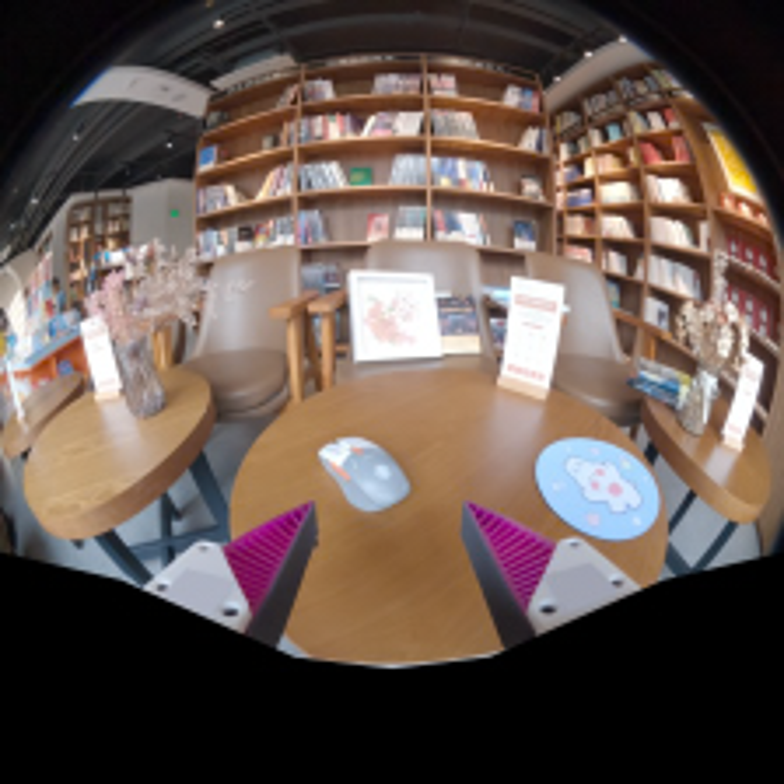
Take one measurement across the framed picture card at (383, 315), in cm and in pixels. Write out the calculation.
Physical size ~ 27.7 cm
Opposite edges: (351, 315), (435, 315)
Size in the image = 435 - 351 = 84 px
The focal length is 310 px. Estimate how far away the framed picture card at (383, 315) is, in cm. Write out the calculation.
Distance from the camera = focal length * physical size / size in the image = 310 * 27.7 / 84 = 102.2 cm
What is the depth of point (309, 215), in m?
1.728
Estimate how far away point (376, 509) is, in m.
0.308
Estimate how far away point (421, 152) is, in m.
1.633
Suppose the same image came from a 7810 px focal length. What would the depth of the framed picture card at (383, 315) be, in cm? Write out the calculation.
Distance from the camera = focal length * physical size / size in the image = 7810 * 27.7 / 84 = 2575.4 cm
